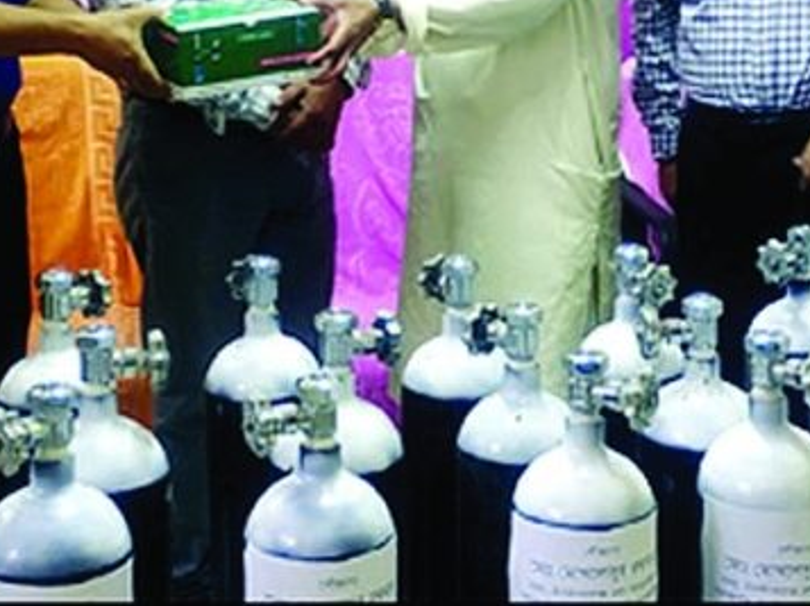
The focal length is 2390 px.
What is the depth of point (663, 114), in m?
3.292
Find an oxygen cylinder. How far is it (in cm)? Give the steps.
Pixel: (355, 411)
Opposite edges: (346, 309), (393, 507)
Span in the image = sqrt((393 - 346)**2 + (507 - 309)**2) = 204 px
Physical span ~ 20.0 cm
Distance from the camera = focal length * physical span / span in the image = 2390 * 20.0 / 204 = 234.3 cm
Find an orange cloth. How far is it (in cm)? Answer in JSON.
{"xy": [60, 223], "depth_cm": 305.1}
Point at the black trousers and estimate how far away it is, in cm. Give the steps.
Pixel: (758, 212)
Opposite edges: (720, 371), (797, 112)
Span in the image = sqrt((797 - 720)**2 + (371 - 112)**2) = 270 px
Physical span ~ 34.8 cm
Distance from the camera = focal length * physical span / span in the image = 2390 * 34.8 / 270 = 308.0 cm
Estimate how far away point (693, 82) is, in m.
3.259
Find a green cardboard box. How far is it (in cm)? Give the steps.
Pixel: (232, 44)
Opposite edges: (148, 53), (318, 35)
Span in the image = sqrt((318 - 148)**2 + (53 - 35)**2) = 171 px
Physical span ~ 19.4 cm
Distance from the camera = focal length * physical span / span in the image = 2390 * 19.4 / 171 = 271.1 cm
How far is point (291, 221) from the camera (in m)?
3.073
